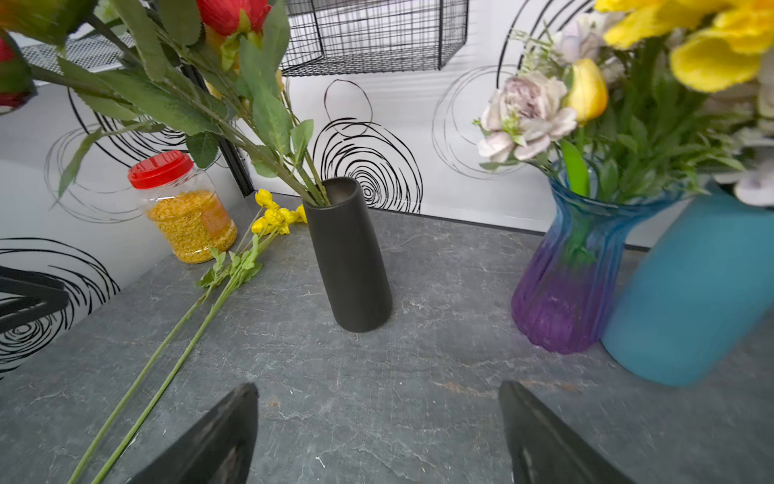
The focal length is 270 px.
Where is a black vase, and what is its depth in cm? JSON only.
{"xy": [348, 260], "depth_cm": 33.7}
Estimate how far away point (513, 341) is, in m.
0.380
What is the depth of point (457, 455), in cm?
29.5
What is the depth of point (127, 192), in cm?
62.1
